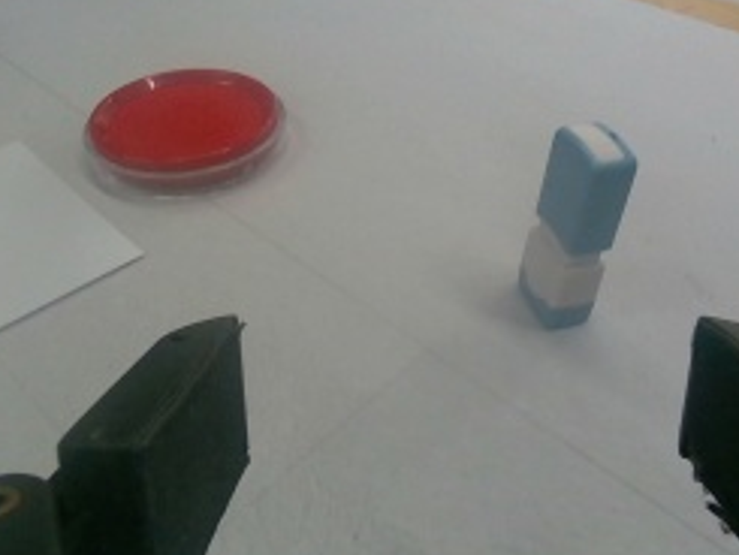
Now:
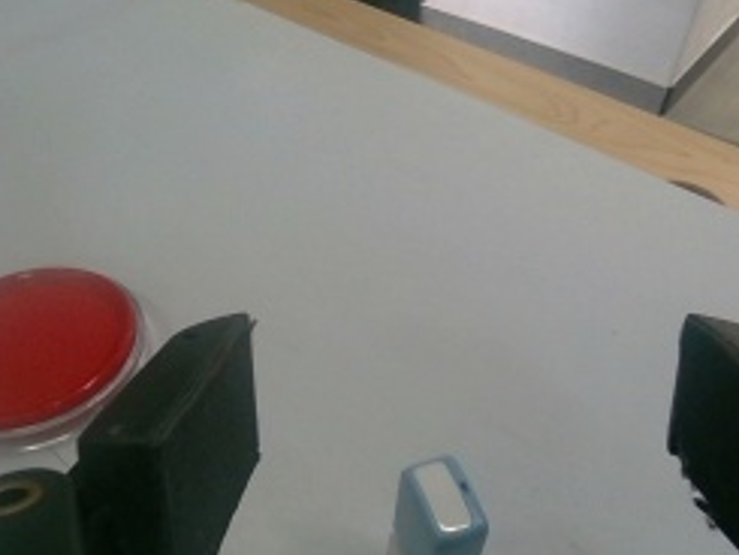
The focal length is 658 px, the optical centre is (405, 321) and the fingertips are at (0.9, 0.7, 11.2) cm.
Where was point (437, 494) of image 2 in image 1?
[591, 139]
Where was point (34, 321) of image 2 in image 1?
[192, 105]
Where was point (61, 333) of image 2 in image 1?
[216, 114]
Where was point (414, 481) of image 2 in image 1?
[570, 133]
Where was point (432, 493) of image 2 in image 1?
[587, 138]
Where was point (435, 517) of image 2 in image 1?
[591, 149]
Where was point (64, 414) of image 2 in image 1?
[216, 166]
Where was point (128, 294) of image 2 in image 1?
[275, 96]
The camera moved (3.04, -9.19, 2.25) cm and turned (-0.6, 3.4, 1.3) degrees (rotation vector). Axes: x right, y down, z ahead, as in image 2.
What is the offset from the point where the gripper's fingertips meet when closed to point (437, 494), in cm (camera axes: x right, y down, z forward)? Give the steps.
Match in image 1: (591, 139)
Lens distortion: small
Without the rotation = (591, 139) rotated by (0.6, -3.4, -1.3) degrees = (546, 131)
Shift in y = 131 − 494 = -363 px
Pixels from centre = 131 − 321 = -190 px
Depth = (focal length × move down − pixels from centre × move ahead) / shift = (658 × (-9.19) − (-190) × 2.25) / (-363) = (-6047.02 − (-427.5)) / (-363) = -5619.52 / (-363) = 15.5 cm
Right of the camera = (x − centre x) × depth / focal length = (437 − 405) × 15.5 / 658 = 0.8 cm
Down from the camera = (y − centre y) × depth / focal length = (494 − 321) × 15.5 / 658 = 4.1 cm
From the fingertips = (right, down, depth) − fingertips = (0.8, 4.1, 15.5) − (0.9, 0.7, 11.2) = (-0.1, 3.4, 4.3) cm
Between the fingers? no
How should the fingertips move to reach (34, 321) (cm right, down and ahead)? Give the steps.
Match in image 1: (192, 105)
Lens distortion: small
Without the rotation = (192, 105) rotated by (0.6, -3.4, -1.3) degrees = (142, 98)
Shift in y = 98 − 321 = -223 px
Pixels from centre = 98 − 321 = -223 px
Depth = (focal length × move down − pixels from centre × move ahead) / shift = (658 × (-9.19) − (-223) × 2.25) / (-223) = (-6047.02 − (-501.75)) / (-223) = -5545.27 / (-223) = 24.9 cm
Right of the camera ≈ -14.2 cm
Down from the camera ≈ 0.0 cm
From the fingertips = (right, down, depth) − fingertips = (-14.2, 0.0, 24.9) − (0.9, 0.7, 11.2) = (-15.1, -0.7, 13.7) cm
Between the fingers? no
